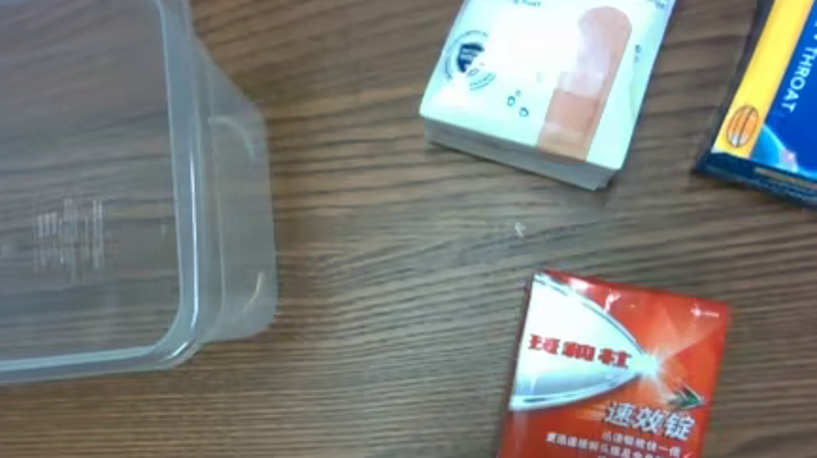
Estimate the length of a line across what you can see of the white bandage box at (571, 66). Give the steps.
Physical size ≈ 7.6 cm
Endpoints: (451, 27), (646, 91)
Size in pixels = √((646 - 451)² + (91 - 27)²) = 205 px
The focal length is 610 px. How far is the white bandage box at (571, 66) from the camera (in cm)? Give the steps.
Distance from the camera = focal length × physical size / size in pixels = 610 × 7.6 / 205 = 22.6 cm
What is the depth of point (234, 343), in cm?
29.4
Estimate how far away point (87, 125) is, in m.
0.31
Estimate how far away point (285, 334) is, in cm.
28.7
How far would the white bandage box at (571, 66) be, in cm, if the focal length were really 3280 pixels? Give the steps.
Distance from the camera = focal length × physical size / size in pixels = 3280 × 7.6 / 205 = 121.6 cm
